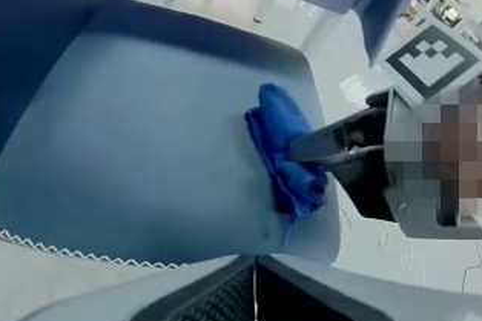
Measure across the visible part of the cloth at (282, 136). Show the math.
Physical size ≈ 15.3 cm
Opposite edges: (264, 84), (309, 214)
Size in pixels = √((309 − 264)² + (214 − 84)²) = 138 px
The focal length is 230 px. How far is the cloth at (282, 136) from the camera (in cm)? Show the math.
Distance from the camera = focal length × physical size / size in pixels = 230 × 15.3 / 138 = 25.5 cm
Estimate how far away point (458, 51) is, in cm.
12.4
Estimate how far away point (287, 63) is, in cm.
39.3
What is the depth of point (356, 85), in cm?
132.2
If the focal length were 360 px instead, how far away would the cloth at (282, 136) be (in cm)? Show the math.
Distance from the camera = focal length × physical size / size in pixels = 360 × 15.3 / 138 = 39.9 cm
